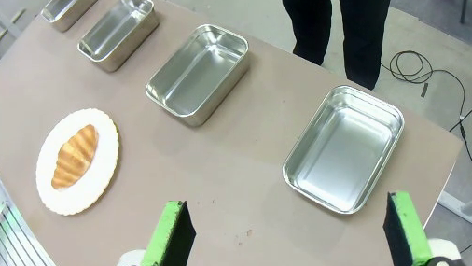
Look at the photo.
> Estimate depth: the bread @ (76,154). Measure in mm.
about 554 millimeters
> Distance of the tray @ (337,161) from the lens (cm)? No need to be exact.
about 53 centimeters
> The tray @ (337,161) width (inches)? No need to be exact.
about 5 inches
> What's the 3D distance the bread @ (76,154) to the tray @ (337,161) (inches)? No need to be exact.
about 19 inches
